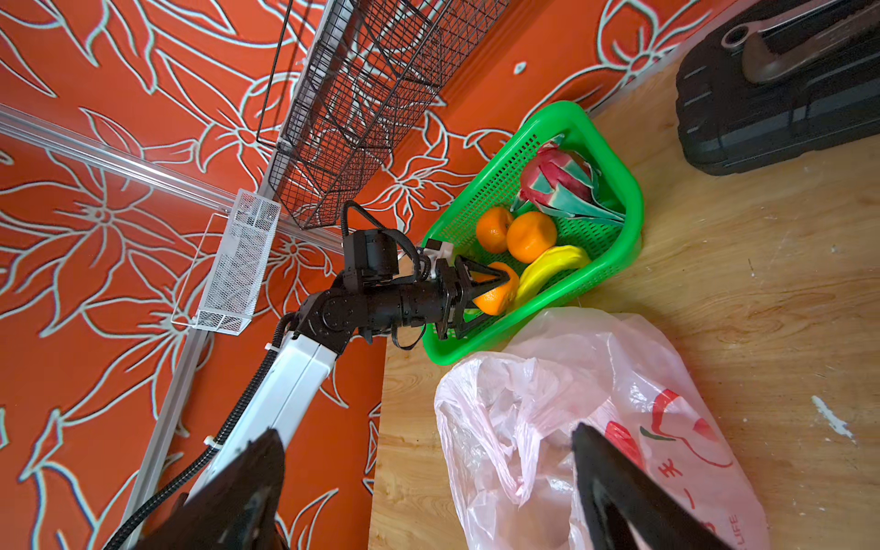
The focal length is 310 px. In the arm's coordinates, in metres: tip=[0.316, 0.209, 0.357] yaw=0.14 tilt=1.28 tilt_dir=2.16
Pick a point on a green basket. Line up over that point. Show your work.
Green basket: at (634, 208)
Going straight down, the gripper lands at: (737, 459)
Error right in the image ≈ 0.018 m, after correcting for the viewing angle (in raw pixels, the point is left of the landing spot)
Error up in the image ≈ 0.200 m
Image right, in the arm's axes = (cos(yaw), sin(yaw)) = (cos(0.14), sin(0.14)) = (0.990, 0.140)
Image up, in the arm's axes = (-sin(yaw), cos(yaw)) = (-0.140, 0.990)
Move = error right * image right + error up * image up = 0.018 * (0.990, 0.140) + 0.200 * (-0.140, 0.990) = (-0.010, 0.201) m
Target = tip + move = (0.316, 0.209) + (-0.010, 0.201) = (0.306, 0.410) m
Distance to move = sqrt((-0.010)^2 + 0.201^2) = 0.201 m
Lined up to begin with (within 0.02 m)? 0.201 >= 0.02, so no
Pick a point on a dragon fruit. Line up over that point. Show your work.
Dragon fruit: at (557, 184)
Going straight down, the gripper lands at: (737, 459)
Error right in the image ≈ -0.052 m
Error up in the image ≈ 0.300 m
Image right, in the arm's axes = (cos(yaw), sin(yaw)) = (cos(0.14), sin(0.14)) = (0.990, 0.140)
Image up, in the arm's axes = (-sin(yaw), cos(yaw)) = (-0.140, 0.990)
Move = error right * image right + error up * image up = -0.052 * (0.990, 0.140) + 0.300 * (-0.140, 0.990) = (-0.093, 0.290) m
Target = tip + move = (0.316, 0.209) + (-0.093, 0.290) = (0.223, 0.499) m
Distance to move = sqrt((-0.093)^2 + 0.290^2) = 0.305 m
Lined up to begin with (within 0.02 m)? 0.305 >= 0.02, so no
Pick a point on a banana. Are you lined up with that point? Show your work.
Banana: at (552, 266)
Going straight down, the gripper lands at: (737, 459)
Error right in the image ≈ -0.114 m
Error up in the image ≈ 0.227 m
Image right, in the arm's axes = (cos(yaw), sin(yaw)) = (cos(0.14), sin(0.14)) = (0.990, 0.140)
Image up, in the arm's axes = (-sin(yaw), cos(yaw)) = (-0.140, 0.990)
Move = error right * image right + error up * image up = -0.114 * (0.990, 0.140) + 0.227 * (-0.140, 0.990) = (-0.145, 0.209) m
Target = tip + move = (0.316, 0.209) + (-0.145, 0.209) = (0.171, 0.418) m
Distance to move = sqrt((-0.145)^2 + 0.209^2) = 0.254 m
Lined up (within 0.02 m)? 0.254 >= 0.02, so no
